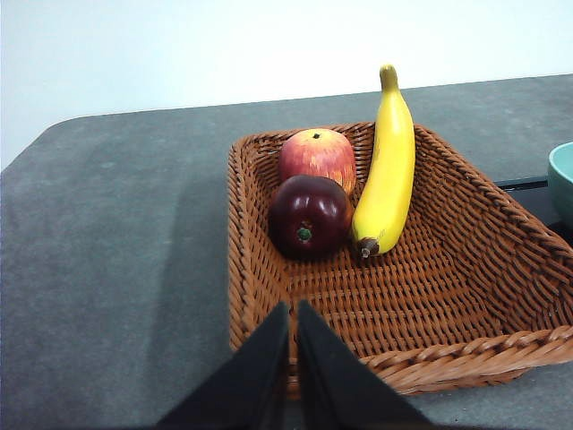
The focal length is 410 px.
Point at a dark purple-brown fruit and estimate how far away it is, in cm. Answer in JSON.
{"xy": [310, 215], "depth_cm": 28.8}
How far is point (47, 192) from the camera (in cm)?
45.3
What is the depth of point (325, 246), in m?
0.296
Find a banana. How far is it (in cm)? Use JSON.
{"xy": [387, 161], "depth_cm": 34.9}
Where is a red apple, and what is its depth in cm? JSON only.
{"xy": [317, 156], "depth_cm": 34.0}
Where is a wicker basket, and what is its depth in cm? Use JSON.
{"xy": [448, 270], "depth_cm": 30.1}
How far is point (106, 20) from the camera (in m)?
0.604
